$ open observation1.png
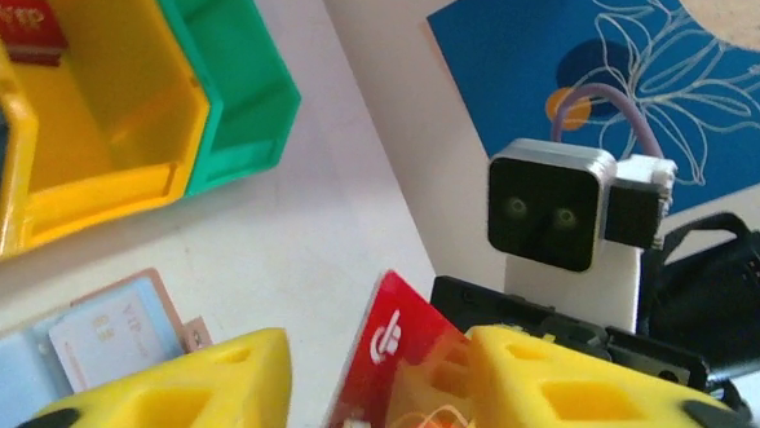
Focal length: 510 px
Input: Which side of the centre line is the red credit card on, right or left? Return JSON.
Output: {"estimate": "left"}
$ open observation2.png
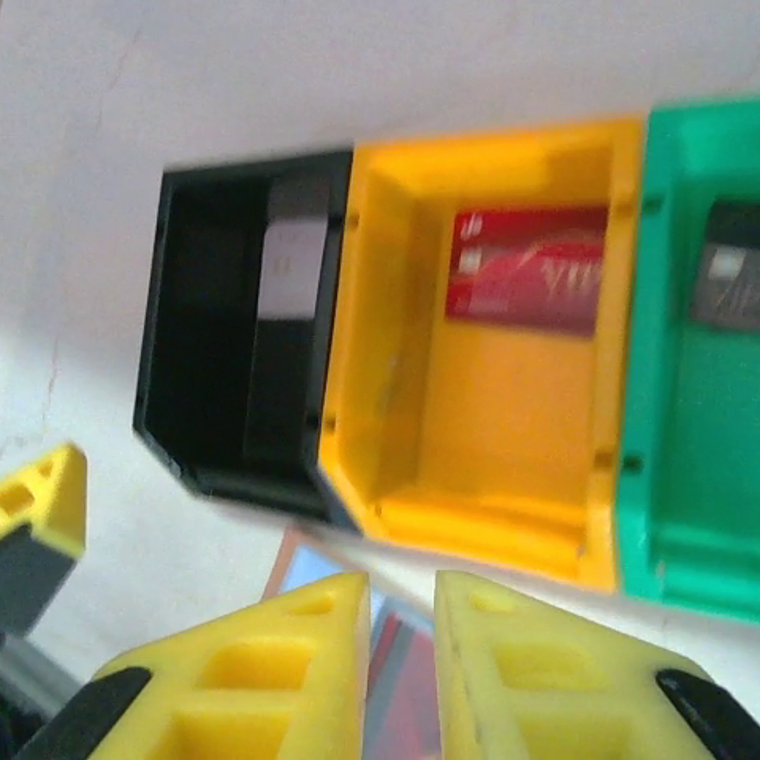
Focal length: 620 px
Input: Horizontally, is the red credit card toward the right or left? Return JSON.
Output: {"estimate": "right"}
